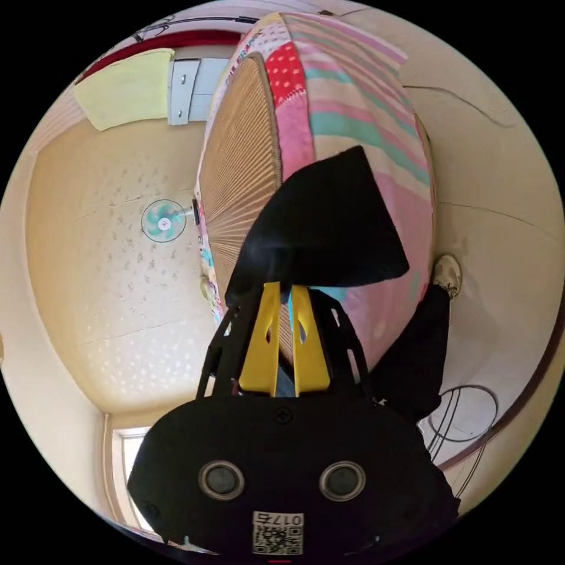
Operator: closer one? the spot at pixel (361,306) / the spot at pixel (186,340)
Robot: the spot at pixel (361,306)
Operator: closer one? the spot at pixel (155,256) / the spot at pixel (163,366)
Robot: the spot at pixel (155,256)
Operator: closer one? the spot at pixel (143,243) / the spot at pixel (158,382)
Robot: the spot at pixel (143,243)
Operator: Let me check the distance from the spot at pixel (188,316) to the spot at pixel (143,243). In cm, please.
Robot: 89 cm
